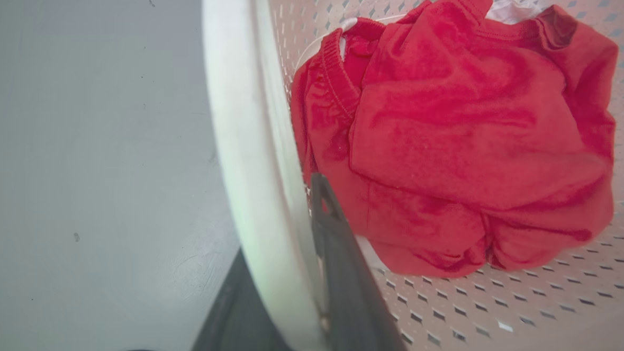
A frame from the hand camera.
[INFO] point (x=425, y=117) observed depth: 0.190 m.
[INFO] measured depth of the crumpled red garment at pixel (x=462, y=131): 0.180 m.
[INFO] point (x=322, y=97) depth from viewpoint: 0.206 m.
[INFO] point (x=548, y=75) camera range: 0.186 m.
